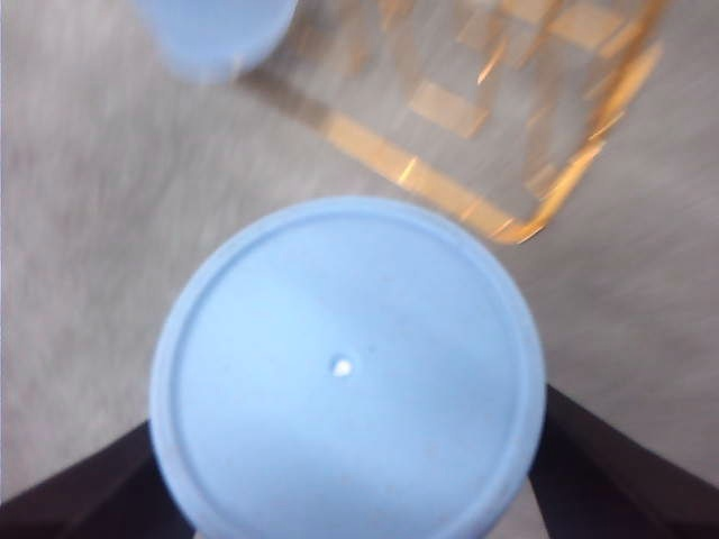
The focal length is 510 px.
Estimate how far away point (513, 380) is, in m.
0.072
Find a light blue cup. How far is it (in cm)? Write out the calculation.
Location: (348, 387)
Opposite edges: (154, 368), (543, 368)
Apparent size = 543 - 154 = 389 px
Physical size ≈ 5.7 cm
Distance = focal length × physical size / apparent size = 510 × 5.7 / 389 = 7.5 cm
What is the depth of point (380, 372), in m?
0.073
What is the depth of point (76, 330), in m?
0.293
